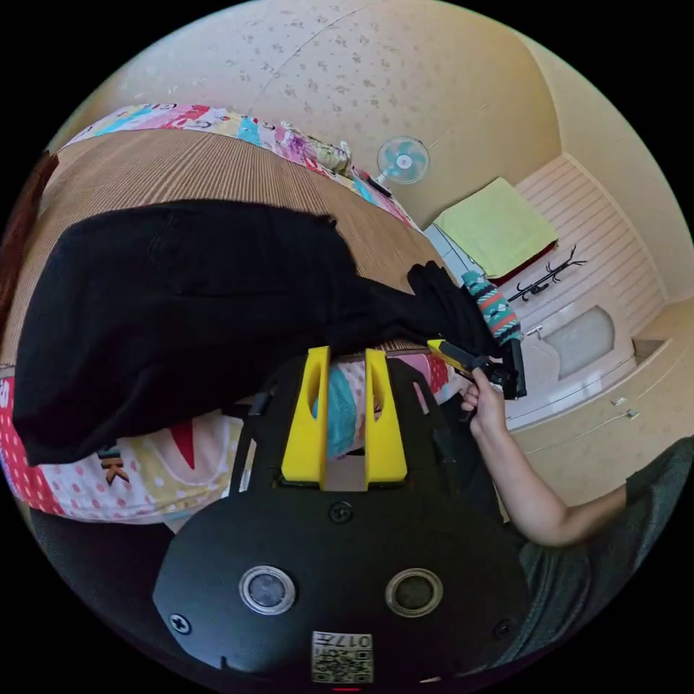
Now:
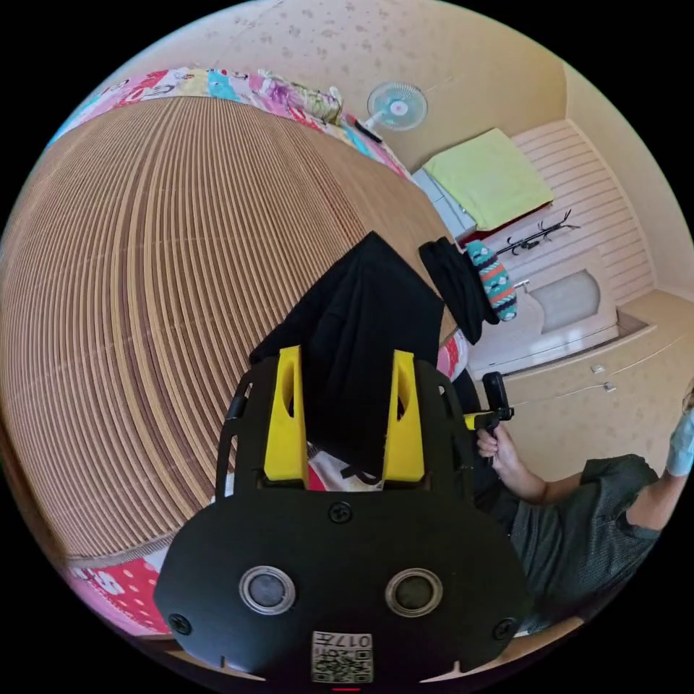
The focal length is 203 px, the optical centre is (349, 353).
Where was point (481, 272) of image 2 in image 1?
[479, 301]
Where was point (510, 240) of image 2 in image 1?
[519, 286]
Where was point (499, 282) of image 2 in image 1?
[499, 309]
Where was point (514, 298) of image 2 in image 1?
[517, 327]
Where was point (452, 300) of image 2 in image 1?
[442, 324]
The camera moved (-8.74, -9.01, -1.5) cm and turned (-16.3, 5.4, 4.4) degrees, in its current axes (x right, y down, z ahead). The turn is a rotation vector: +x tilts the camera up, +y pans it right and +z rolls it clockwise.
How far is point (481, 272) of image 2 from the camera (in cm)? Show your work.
Same point in image 1: (479, 301)
Lens distortion: too large to triangulate
Depth by eye ~ 58.4 cm
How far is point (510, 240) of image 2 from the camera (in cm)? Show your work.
Same point in image 1: (519, 286)
Lens distortion: too large to triangulate
Depth by eye ~ 135.5 cm
